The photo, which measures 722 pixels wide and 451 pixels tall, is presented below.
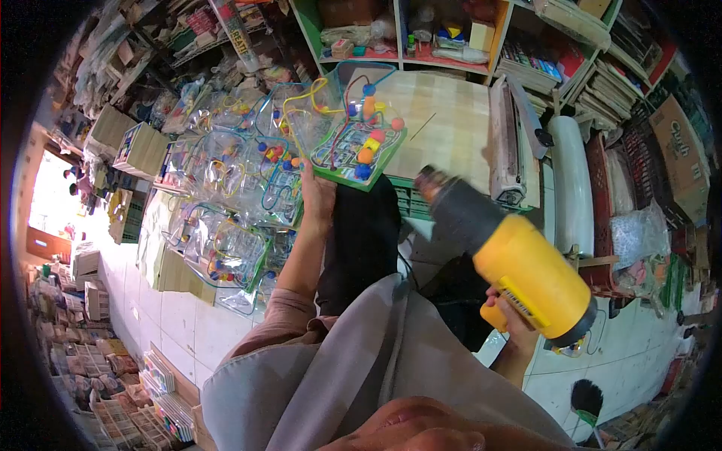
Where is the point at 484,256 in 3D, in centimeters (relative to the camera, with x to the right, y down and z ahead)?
(10.3, 2.6, 19.3)

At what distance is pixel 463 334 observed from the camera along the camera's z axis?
44.3cm

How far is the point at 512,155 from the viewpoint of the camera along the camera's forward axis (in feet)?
1.482

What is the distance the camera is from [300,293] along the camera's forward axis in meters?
0.412

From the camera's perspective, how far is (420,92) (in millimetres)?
613

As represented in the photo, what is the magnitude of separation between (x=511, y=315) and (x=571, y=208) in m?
0.544

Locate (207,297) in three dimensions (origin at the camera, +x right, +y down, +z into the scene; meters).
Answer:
(-0.827, 0.351, 0.912)

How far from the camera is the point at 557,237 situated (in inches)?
20.19

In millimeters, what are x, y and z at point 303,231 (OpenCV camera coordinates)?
(-132, 7, 438)

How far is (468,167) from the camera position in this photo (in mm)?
546

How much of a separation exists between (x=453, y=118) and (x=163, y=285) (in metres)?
1.423

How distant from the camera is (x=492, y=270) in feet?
0.618

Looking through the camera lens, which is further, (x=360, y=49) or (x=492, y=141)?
(x=360, y=49)

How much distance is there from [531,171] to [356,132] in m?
0.465

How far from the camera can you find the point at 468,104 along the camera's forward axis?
22.96 inches

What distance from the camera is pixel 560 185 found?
21.10 inches

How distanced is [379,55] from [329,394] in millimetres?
843

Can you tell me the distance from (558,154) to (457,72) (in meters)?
0.436

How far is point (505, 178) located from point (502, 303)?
1.163ft
